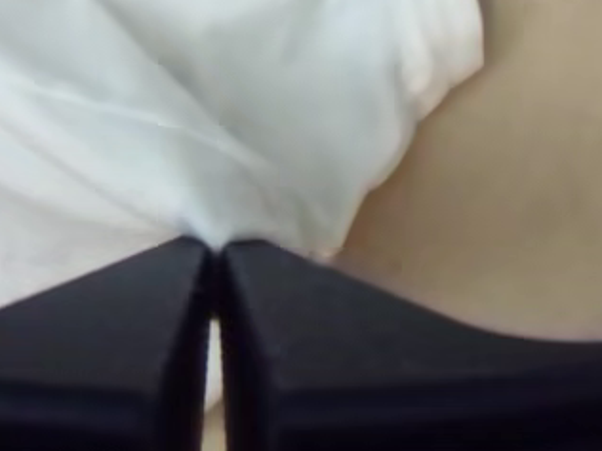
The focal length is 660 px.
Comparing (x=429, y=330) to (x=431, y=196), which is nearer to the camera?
(x=429, y=330)

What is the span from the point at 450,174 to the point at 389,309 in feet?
0.466

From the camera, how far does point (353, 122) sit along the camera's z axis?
0.182 meters

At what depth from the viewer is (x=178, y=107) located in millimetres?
172

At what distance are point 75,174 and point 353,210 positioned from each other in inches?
3.24

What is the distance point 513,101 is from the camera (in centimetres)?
19.4

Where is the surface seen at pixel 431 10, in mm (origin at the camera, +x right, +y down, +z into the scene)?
(39, -61, 180)

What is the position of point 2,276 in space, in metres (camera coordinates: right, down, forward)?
(-0.097, 0.021, 0.202)

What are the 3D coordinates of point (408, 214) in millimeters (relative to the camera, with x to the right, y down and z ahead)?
(34, -3, 204)

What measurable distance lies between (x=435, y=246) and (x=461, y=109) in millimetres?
43

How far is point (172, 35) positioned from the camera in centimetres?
18.8

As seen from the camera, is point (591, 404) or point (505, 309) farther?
point (505, 309)

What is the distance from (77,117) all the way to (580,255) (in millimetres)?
157

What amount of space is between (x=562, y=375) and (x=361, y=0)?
15.7 centimetres

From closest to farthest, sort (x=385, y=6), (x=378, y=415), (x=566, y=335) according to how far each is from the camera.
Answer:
(x=378, y=415) → (x=385, y=6) → (x=566, y=335)

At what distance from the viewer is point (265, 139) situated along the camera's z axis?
7.20 inches

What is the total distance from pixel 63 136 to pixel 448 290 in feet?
0.410

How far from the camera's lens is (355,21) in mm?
181

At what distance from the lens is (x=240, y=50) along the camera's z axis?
0.185 meters

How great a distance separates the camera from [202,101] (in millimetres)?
184

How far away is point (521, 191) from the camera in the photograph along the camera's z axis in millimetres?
197

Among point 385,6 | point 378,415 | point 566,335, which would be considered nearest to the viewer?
point 378,415
